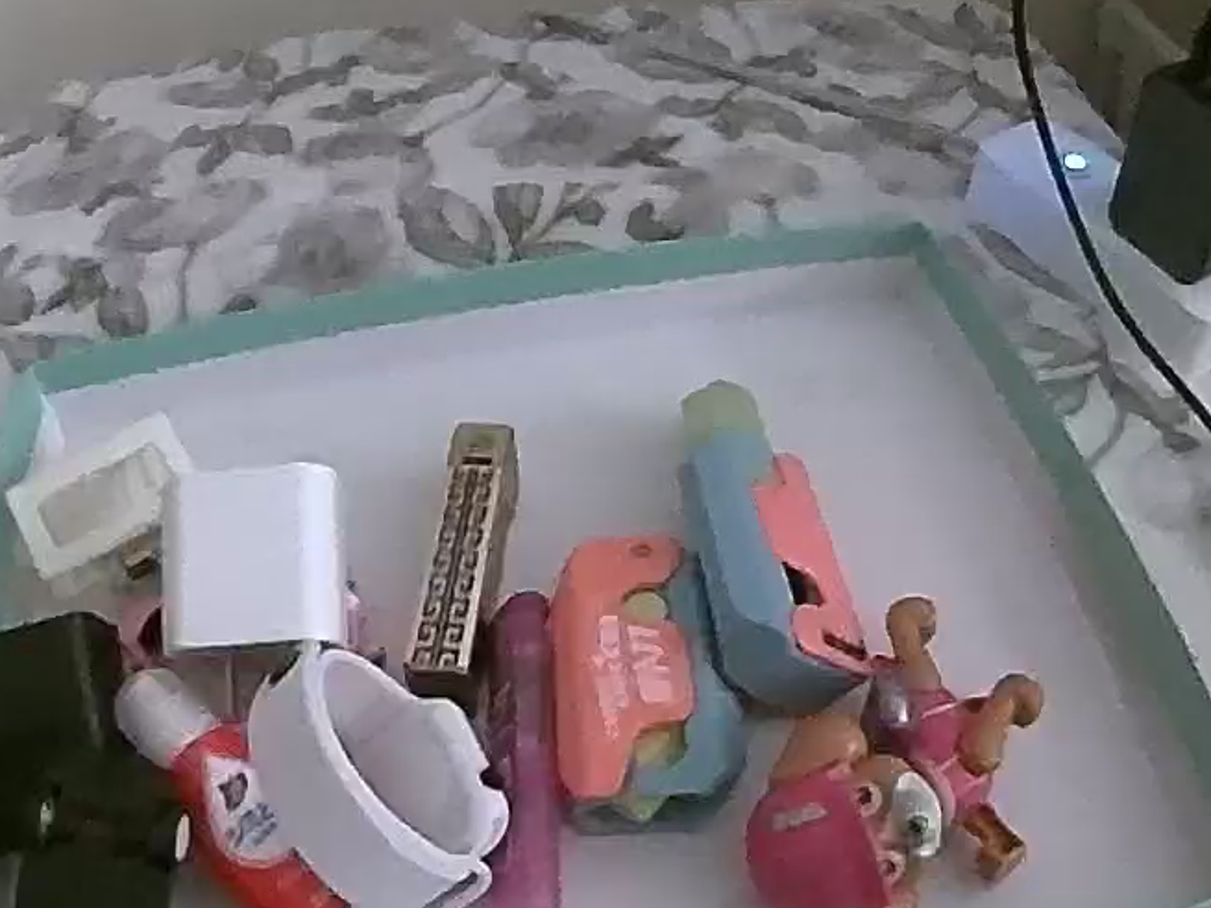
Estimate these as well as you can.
Is the width of the white charger cube at (248, 537) greater than 0.7 inches?
yes
Taking the shallow teal-rimmed box at (1132, 613) as the fixed target, in which direction, right or left, must the pink case at (525, 871) travel within the frame?
right
Seen from the wrist camera, is moving the white charger cube at (248, 537) toward the pink case at (525, 871) a move to the right or to the left?
right
Is the white charger cube at (248, 537) located up or down from the pink case at (525, 871), as seen in the picture?
up
Assuming the pink case at (525, 871) stays put, should the shallow teal-rimmed box at (1132, 613) be carried down or up in the picture to reach it?
down
